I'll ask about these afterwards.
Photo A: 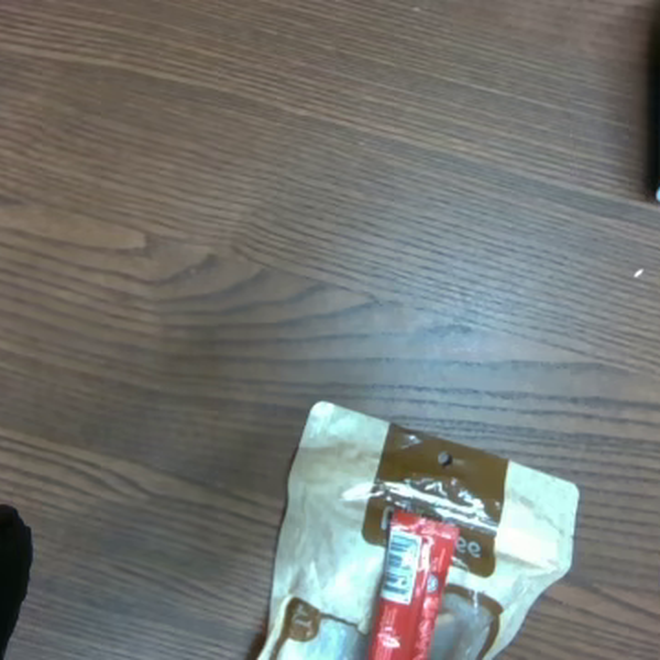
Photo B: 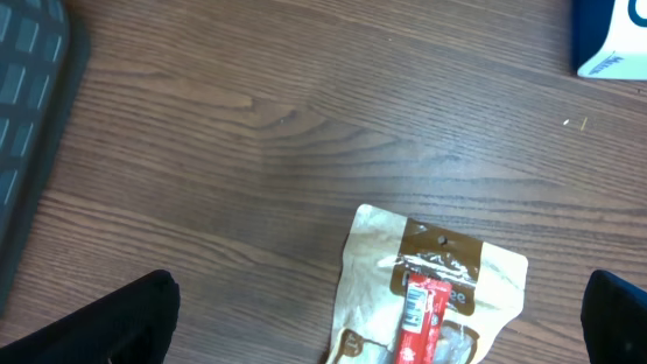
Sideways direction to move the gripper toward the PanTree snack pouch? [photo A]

right

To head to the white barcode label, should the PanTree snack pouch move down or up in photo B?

down

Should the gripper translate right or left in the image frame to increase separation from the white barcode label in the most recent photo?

left

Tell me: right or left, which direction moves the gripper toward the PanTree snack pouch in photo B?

right

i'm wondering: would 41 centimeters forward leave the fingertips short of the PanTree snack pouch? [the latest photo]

no

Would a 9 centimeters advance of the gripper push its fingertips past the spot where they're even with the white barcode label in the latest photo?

no

